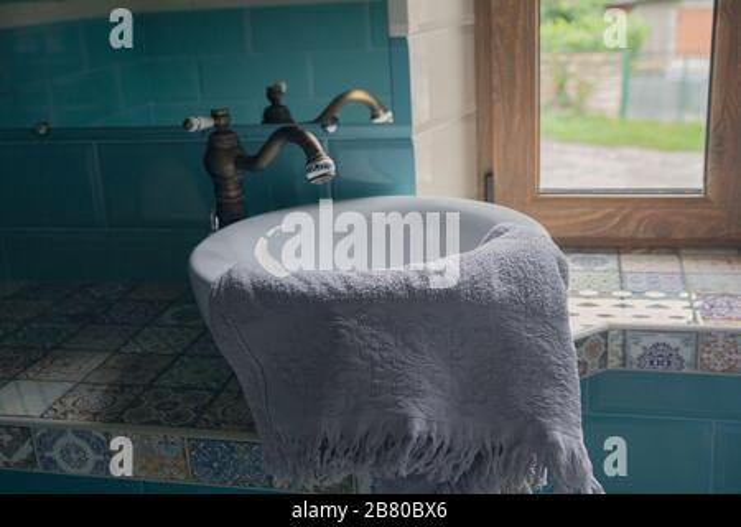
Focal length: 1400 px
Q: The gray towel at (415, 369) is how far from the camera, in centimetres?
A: Looks like 146 centimetres.
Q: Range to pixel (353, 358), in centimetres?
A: Approximately 146 centimetres.
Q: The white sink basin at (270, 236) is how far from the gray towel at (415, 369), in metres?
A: 0.35 metres or so.
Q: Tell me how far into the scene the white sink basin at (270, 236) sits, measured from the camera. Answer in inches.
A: I'd say 68 inches.
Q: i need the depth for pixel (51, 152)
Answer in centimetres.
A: Estimated at 194 centimetres.
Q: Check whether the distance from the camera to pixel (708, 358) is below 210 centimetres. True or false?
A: true
